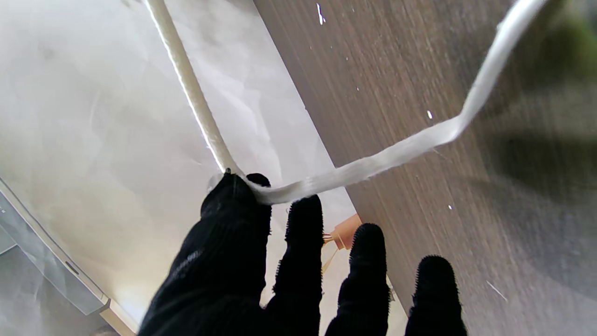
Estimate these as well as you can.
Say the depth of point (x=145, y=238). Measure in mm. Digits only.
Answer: 486
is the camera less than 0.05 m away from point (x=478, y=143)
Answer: No
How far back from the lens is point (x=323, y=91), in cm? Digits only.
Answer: 30
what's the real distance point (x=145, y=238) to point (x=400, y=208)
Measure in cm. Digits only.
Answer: 46
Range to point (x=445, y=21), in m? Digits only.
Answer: 0.10
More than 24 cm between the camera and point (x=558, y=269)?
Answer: No
